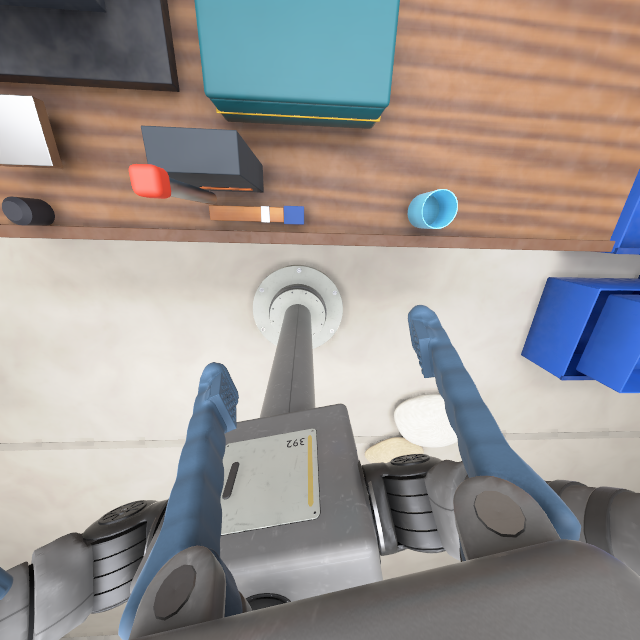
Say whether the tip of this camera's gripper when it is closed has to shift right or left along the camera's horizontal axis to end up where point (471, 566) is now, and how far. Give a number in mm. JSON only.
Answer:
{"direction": "right", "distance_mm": 26}

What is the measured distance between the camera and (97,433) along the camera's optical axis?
5.940ft

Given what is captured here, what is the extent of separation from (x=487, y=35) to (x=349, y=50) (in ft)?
1.154

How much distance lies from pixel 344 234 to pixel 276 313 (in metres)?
0.837

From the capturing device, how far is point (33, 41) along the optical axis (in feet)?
1.576

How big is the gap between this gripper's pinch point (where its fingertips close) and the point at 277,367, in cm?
65.4

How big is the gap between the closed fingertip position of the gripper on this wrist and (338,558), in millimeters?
293

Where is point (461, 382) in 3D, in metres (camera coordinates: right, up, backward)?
(0.055, -0.024, -0.098)

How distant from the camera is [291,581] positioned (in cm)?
31.1

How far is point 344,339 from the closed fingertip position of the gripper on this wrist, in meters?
1.480

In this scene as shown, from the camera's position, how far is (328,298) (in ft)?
4.890

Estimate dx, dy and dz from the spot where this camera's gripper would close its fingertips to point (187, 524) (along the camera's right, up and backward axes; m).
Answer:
(-0.040, -0.038, 0.099)

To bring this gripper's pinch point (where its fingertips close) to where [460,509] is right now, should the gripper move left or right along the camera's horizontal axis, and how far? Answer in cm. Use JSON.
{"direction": "right", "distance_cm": 3.3}

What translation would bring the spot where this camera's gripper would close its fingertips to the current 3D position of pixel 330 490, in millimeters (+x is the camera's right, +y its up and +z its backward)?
(16, -229, -197)

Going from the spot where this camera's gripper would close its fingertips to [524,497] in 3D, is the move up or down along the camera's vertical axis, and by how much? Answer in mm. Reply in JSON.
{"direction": "down", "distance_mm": 17}

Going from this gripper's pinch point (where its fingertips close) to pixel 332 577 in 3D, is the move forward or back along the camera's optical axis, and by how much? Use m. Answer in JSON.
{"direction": "forward", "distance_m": 0.137}

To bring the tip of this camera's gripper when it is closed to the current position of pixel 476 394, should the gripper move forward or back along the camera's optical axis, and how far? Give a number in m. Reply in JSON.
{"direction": "back", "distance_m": 0.083}

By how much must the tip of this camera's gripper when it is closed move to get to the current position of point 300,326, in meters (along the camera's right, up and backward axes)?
(-0.085, -0.005, -0.925)

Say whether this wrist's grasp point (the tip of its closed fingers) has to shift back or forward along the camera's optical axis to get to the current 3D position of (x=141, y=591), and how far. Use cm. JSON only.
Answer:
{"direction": "back", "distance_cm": 11.2}

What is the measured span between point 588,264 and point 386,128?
1777 mm
